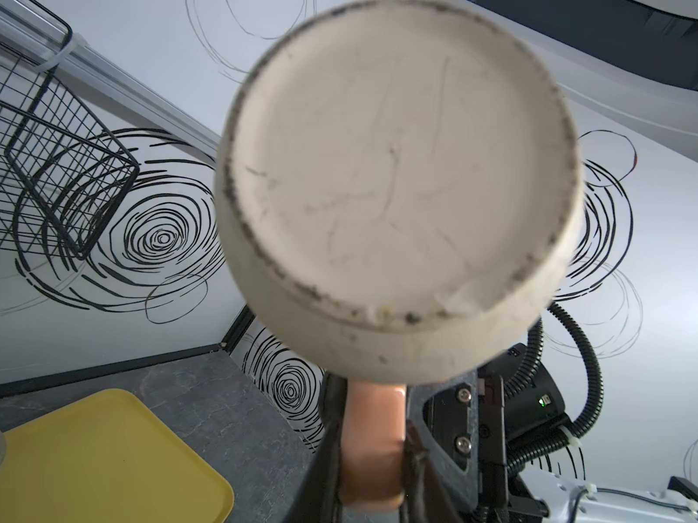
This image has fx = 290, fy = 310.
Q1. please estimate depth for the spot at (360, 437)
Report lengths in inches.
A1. Estimated at 3.0 in.

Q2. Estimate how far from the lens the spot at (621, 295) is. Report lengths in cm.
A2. Looks like 53.3 cm.

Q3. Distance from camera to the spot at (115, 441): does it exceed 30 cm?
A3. yes

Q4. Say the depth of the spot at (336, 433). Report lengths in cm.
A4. Maybe 7.9 cm.

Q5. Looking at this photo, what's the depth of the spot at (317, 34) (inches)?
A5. It's roughly 2.4 in from the lens.

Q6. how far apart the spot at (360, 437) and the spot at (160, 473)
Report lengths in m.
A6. That's roughly 0.525 m.

